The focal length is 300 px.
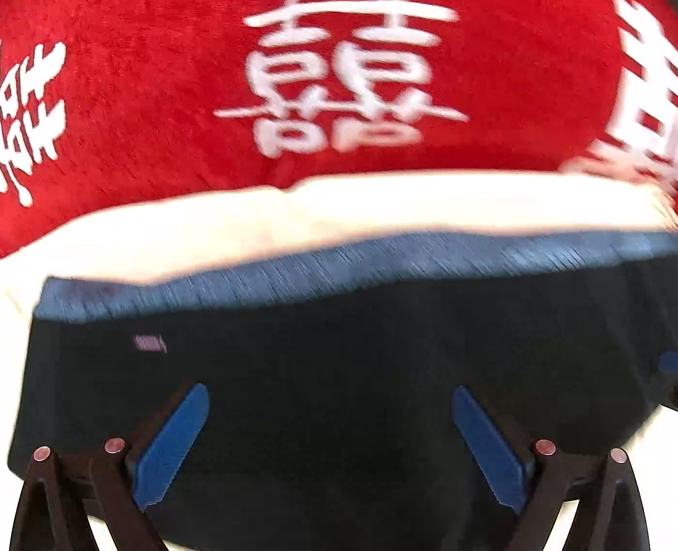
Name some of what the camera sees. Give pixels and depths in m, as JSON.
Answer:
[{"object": "red blanket", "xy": [132, 88], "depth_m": 0.163}, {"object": "pants", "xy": [326, 402], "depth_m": 0.151}, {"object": "cream cloth", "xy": [229, 218], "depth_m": 0.237}, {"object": "small label", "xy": [149, 343], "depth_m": 0.166}, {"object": "blue waistband", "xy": [374, 267], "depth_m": 0.185}]

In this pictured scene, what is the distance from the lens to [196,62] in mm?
165

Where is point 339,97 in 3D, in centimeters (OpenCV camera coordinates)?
(0.2, -13.3, 19.6)

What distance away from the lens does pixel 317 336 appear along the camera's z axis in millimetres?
169

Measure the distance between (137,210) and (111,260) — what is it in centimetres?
5.6

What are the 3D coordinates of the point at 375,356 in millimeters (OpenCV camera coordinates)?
(21, 45, 161)

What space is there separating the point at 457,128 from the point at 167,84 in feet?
0.777

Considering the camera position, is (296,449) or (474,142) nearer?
(296,449)

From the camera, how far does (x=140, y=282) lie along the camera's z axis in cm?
18.9

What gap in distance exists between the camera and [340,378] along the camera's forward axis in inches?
6.18

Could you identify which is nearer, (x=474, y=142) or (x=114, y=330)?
(x=114, y=330)

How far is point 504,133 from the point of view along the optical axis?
21.6cm

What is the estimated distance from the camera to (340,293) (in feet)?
0.587

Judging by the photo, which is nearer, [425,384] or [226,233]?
[425,384]

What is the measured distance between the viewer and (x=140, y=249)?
0.709 ft

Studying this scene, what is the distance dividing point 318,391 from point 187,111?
0.764 ft

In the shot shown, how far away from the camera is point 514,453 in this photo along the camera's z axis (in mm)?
61

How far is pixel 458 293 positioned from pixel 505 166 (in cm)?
16.3
